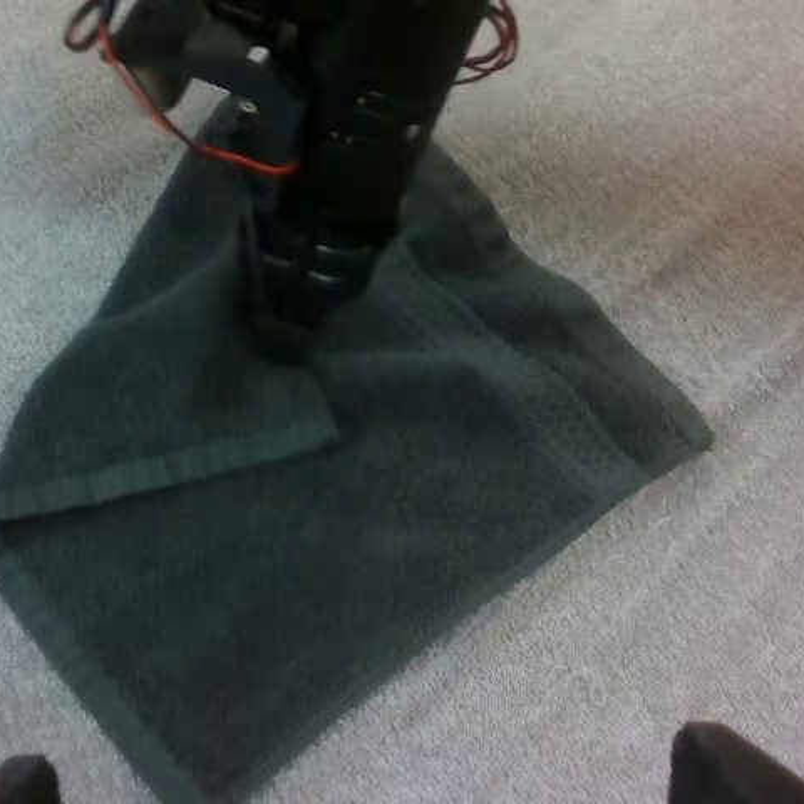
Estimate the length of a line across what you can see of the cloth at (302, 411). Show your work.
Actual span ≈ 27.4 cm
Endpoints: (24, 623), (516, 249)
Apparent span = sqrt((516 - 24)^2 + (623 - 249)^2) = 618 px
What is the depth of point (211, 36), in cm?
29.9
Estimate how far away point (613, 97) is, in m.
0.54
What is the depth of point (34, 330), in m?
0.45
